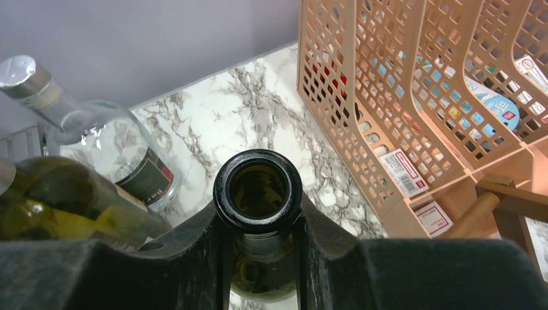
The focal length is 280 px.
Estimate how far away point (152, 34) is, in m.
0.437
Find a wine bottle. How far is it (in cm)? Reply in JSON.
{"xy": [99, 135], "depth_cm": 27.8}
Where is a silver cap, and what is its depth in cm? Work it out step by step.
Location: (25, 77)
Endpoints: (25, 55), (25, 97)
Apparent size = 97 - 55 = 42 px
Physical size ≈ 3.2 cm
Distance from the camera = focal length × physical size / apparent size = 280 × 3.2 / 42 = 21.3 cm
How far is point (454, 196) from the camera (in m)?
0.340
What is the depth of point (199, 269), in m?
0.079
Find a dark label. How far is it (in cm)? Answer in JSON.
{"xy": [147, 183], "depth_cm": 32.9}
